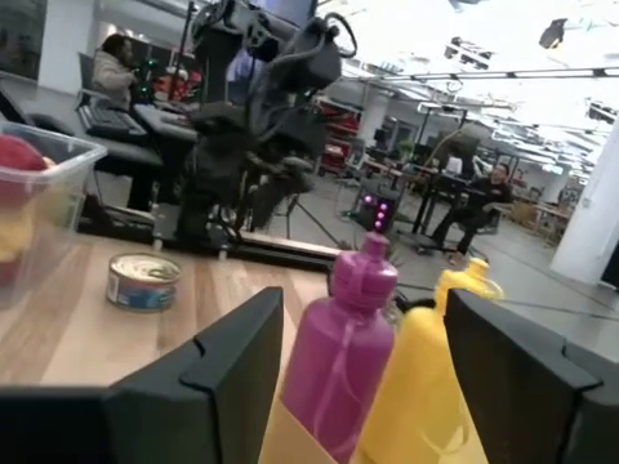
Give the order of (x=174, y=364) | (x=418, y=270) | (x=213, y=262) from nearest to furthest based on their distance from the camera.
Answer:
(x=174, y=364), (x=213, y=262), (x=418, y=270)

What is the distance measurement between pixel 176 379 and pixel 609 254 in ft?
20.737

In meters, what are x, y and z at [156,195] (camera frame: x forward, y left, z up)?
(1.134, 0.406, 0.098)

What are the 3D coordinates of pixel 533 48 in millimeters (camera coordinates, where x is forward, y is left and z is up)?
(5182, -2833, 2324)

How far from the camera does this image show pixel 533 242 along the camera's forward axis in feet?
19.010

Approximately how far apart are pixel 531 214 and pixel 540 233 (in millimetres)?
292

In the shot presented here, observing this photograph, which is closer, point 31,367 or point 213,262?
point 31,367

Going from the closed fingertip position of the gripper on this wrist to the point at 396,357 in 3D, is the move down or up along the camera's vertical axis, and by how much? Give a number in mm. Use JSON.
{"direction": "down", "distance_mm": 89}

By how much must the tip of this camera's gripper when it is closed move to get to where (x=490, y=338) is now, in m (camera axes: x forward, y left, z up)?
(-0.028, -0.021, -0.001)

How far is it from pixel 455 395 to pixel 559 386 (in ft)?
0.953

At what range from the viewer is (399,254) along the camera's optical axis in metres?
4.624

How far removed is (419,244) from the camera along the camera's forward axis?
5169 mm

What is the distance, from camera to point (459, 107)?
564.2 centimetres

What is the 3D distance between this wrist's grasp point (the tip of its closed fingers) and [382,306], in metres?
0.194

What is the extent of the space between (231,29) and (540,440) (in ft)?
2.422

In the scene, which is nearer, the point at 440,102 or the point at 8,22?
the point at 8,22

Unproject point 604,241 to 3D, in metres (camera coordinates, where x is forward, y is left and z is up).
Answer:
(5.111, -3.714, -0.122)

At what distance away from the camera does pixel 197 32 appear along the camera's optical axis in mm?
709

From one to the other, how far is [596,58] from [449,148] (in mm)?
2045

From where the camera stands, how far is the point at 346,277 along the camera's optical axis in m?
0.292

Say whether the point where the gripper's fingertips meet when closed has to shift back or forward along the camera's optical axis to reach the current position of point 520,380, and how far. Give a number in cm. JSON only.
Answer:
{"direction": "back", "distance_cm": 3.8}

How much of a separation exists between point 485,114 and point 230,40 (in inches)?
221.84

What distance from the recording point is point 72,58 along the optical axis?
480.2 centimetres

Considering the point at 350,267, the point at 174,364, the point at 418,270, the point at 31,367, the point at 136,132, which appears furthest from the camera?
the point at 418,270

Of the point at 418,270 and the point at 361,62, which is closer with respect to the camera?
the point at 418,270

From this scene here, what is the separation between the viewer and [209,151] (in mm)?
668

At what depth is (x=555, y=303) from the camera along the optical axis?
4.360 meters
